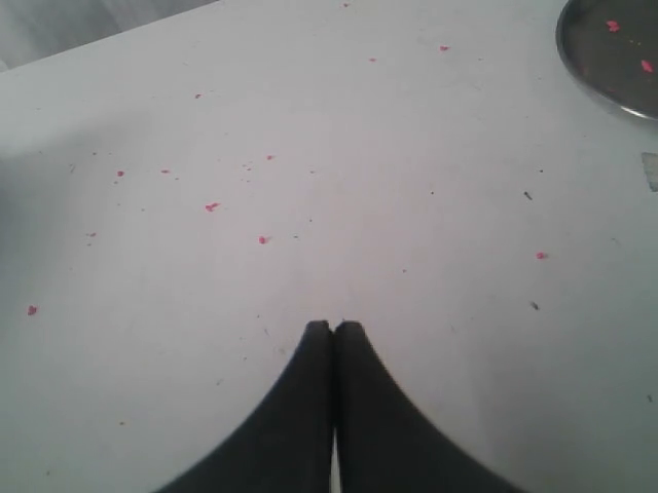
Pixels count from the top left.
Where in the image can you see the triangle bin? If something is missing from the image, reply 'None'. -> None
Can you tell how far the plate is from the camera? If something is missing from the image, reply 'None'. -> Around 349 millimetres.
hey which is further back, pixel (196, 79) or pixel (616, 332) -> Pixel (196, 79).
